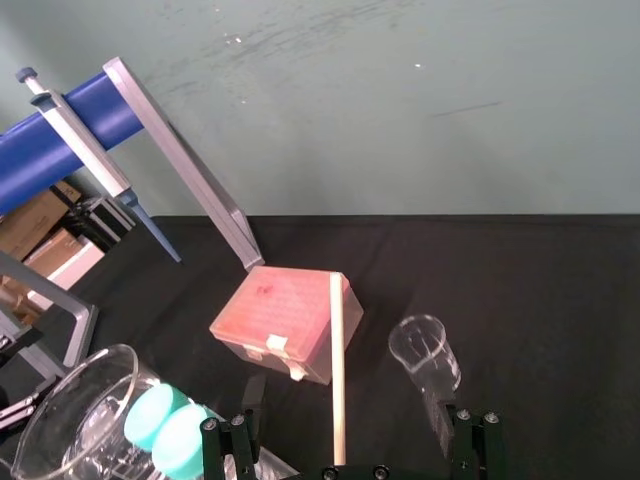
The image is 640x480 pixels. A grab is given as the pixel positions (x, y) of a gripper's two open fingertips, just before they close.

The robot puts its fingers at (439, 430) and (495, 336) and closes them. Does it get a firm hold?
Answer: No

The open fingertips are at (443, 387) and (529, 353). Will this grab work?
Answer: No

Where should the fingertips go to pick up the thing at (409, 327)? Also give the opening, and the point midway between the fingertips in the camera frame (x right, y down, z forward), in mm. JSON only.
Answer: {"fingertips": [[392, 380], [468, 342]], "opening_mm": 61, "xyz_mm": [76, 83, 283]}

